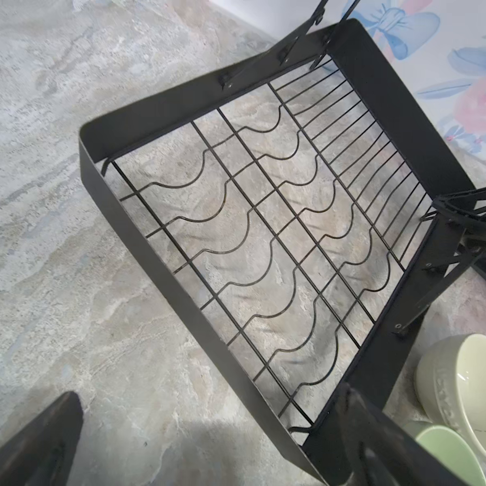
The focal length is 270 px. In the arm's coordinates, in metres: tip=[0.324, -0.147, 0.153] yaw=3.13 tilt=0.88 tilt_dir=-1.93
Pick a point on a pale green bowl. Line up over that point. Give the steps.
Pale green bowl: at (438, 439)
Where the gripper would land: (146, 373)
Offset right in the picture ≈ 0.259 m
Offset up in the picture ≈ -0.056 m
Picture right, in the arm's axes = (cos(yaw), sin(yaw)) = (cos(3.13), sin(3.13)) = (-1.000, 0.012)
Picture up, in the arm's axes = (-sin(yaw), cos(yaw)) = (-0.012, -1.000)
Move = offset right · picture right + offset up · picture up = 0.259 · (-1.000, 0.012) + (-0.056) · (-0.012, -1.000) = (-0.258, 0.059) m
New position = tip + move = (0.324, -0.147) + (-0.258, 0.059) = (0.066, -0.088) m
Distance to move = √((-0.258)² + 0.059²) = 0.265 m
Lined up to begin with (within 0.02 m)? 0.265 ≥ 0.02, so no
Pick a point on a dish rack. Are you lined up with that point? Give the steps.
Dish rack: at (263, 181)
Where the gripper would land: (146, 373)
Offset right in the picture ≈ 0.113 m
Offset up in the picture ≈ 0.182 m
Picture right, in the arm's axes = (cos(yaw), sin(yaw)) = (cos(3.13), sin(3.13)) = (-1.000, 0.012)
Picture up, in the arm's axes = (-sin(yaw), cos(yaw)) = (-0.012, -1.000)
Move = offset right · picture right + offset up · picture up = 0.113 · (-1.000, 0.012) + 0.182 · (-0.012, -1.000) = (-0.115, -0.181) m
New position = tip + move = (0.324, -0.147) + (-0.115, -0.181) = (0.209, -0.328) m
Distance to move = √((-0.115)² + (-0.181)²) = 0.214 m
Lined up (within 0.02 m)? 0.214 ≥ 0.02, so no
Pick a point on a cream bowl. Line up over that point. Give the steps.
Cream bowl: at (468, 387)
Where the gripper would land: (146, 373)
Offset right in the picture ≈ 0.394 m
Offset up in the picture ≈ -0.026 m
Picture right, in the arm's axes = (cos(yaw), sin(yaw)) = (cos(3.13), sin(3.13)) = (-1.000, 0.012)
Picture up, in the arm's axes = (-sin(yaw), cos(yaw)) = (-0.012, -1.000)
Move = offset right · picture right + offset up · picture up = 0.394 · (-1.000, 0.012) + (-0.026) · (-0.012, -1.000) = (-0.394, 0.031) m
New position = tip + move = (0.324, -0.147) + (-0.394, 0.031) = (-0.070, -0.116) m
Distance to move = √((-0.394)² + 0.031²) = 0.395 m
Lined up to begin with (within 0.02 m)? 0.395 ≥ 0.02, so no
